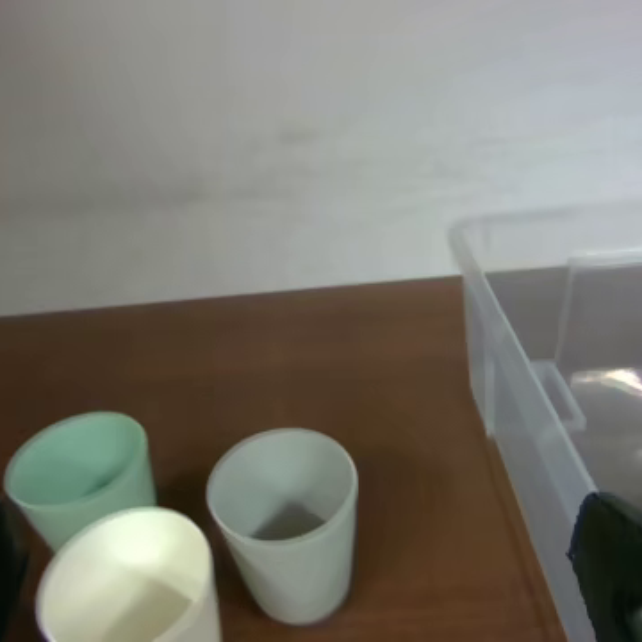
Prompt: Suppose wrapping paper unrolled sideways across the frame reached the mint-green cup near (77, 475) first and the white cup near (284, 478) second. Which edge, left or right, did it start at?
Response: left

Prompt: After turning the image a quarter turn clockwise, would the mint-green cup near (77, 475) sit below or above the white cup near (284, 478)?
Response: above

